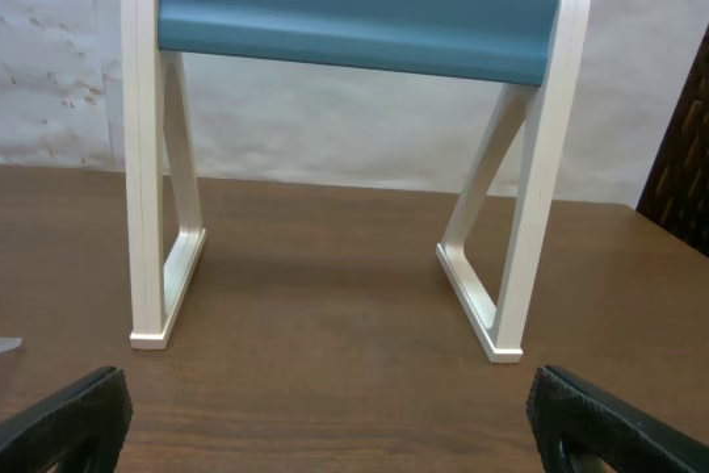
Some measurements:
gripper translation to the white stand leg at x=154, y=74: left 11.5 cm, up 3.8 cm, forward 21.4 cm
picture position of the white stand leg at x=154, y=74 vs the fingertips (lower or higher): higher
